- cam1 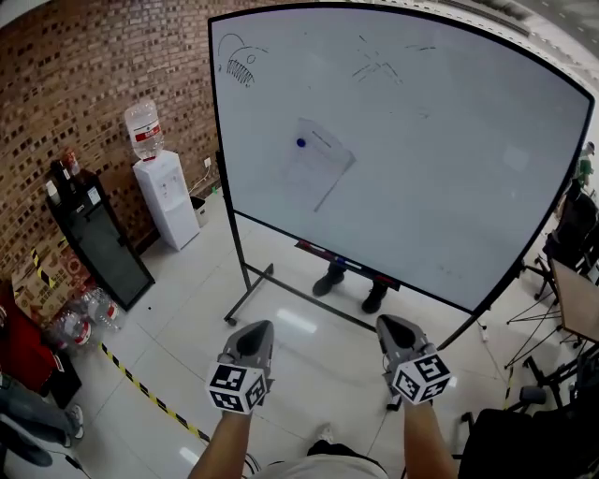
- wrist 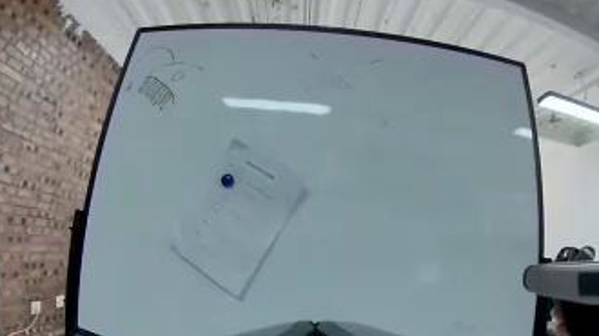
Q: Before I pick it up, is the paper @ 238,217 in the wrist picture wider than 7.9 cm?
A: Yes
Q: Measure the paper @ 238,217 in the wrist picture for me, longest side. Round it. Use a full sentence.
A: Lengthwise, the paper @ 238,217 in the wrist picture comes in at around 30 cm.
